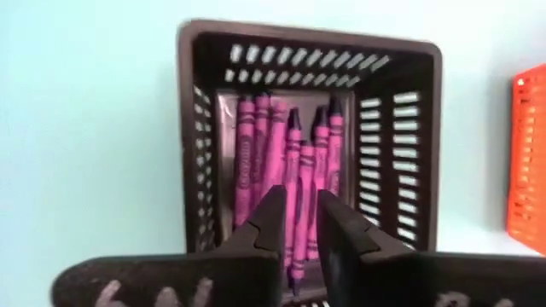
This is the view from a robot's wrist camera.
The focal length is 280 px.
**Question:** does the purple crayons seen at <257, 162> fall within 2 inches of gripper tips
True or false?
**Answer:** True.

